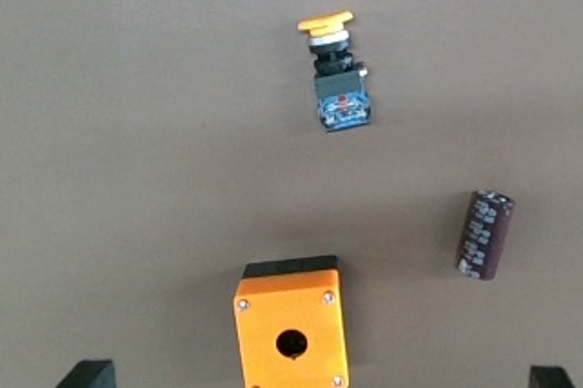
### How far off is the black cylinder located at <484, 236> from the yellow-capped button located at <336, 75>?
~16.0 centimetres

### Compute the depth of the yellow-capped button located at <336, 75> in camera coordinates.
About 48.7 centimetres.

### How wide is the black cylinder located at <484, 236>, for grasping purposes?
3.2 centimetres, roughly.

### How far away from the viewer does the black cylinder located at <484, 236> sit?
51.6 centimetres from the camera.

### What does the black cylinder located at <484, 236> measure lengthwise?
About 6.6 centimetres.

